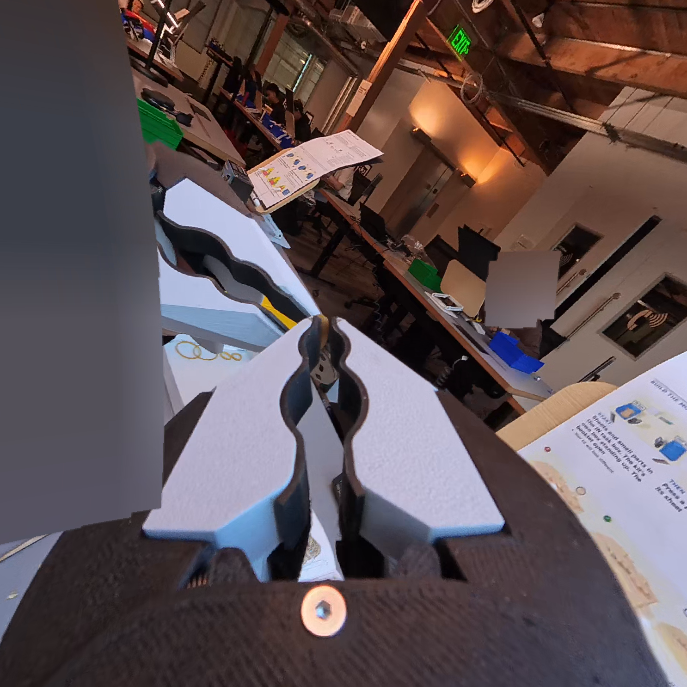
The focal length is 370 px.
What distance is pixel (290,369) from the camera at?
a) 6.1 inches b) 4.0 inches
b
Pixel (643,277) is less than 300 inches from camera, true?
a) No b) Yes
b
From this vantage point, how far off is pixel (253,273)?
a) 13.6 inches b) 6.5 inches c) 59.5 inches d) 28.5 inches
b
